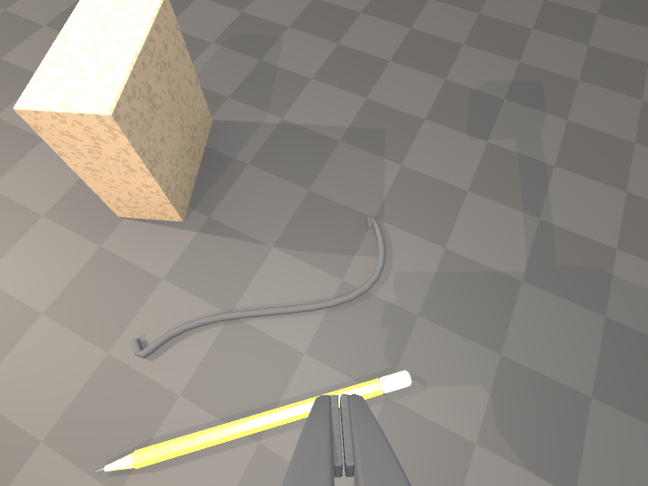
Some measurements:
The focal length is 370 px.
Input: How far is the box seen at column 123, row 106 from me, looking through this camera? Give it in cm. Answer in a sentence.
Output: From the lens, the box seen at column 123, row 106 is about 15.4 centimetres away.
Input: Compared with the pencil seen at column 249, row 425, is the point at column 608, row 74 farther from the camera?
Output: yes
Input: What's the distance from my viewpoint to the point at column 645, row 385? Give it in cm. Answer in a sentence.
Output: Measured from the camera, the point at column 645, row 385 is 18.3 centimetres away.
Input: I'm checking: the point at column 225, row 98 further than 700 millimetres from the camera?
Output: no
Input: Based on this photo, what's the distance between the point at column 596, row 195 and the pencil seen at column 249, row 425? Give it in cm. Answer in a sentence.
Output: A straight line from the point at column 596, row 195 to the pencil seen at column 249, row 425 would be 24.3 centimetres long.
